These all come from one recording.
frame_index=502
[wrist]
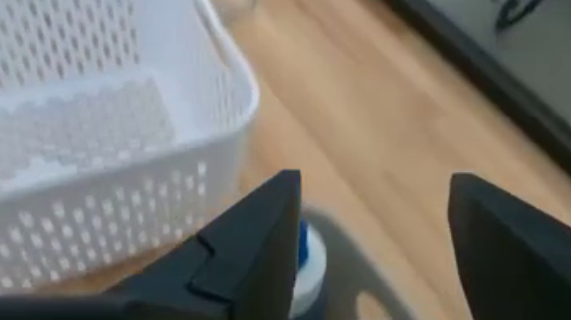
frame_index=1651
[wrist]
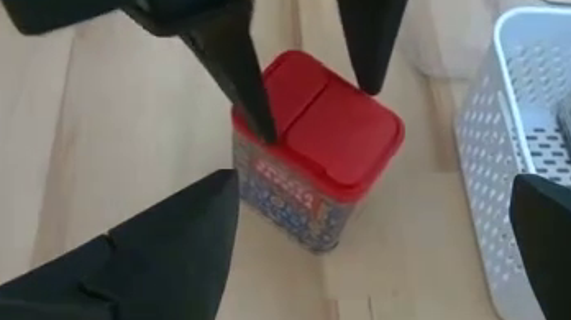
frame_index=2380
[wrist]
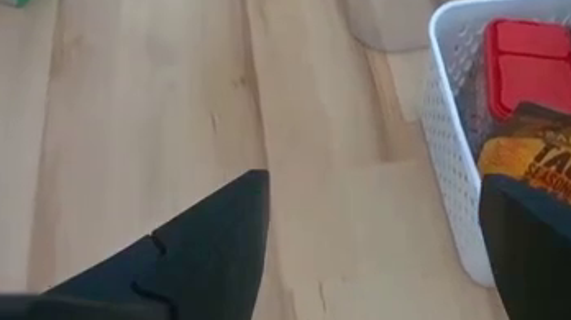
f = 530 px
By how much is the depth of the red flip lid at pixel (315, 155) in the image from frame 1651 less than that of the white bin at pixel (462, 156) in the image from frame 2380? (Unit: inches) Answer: 2.1
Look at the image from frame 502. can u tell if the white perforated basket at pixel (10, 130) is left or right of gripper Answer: left
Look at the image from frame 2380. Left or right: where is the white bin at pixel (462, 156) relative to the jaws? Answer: right
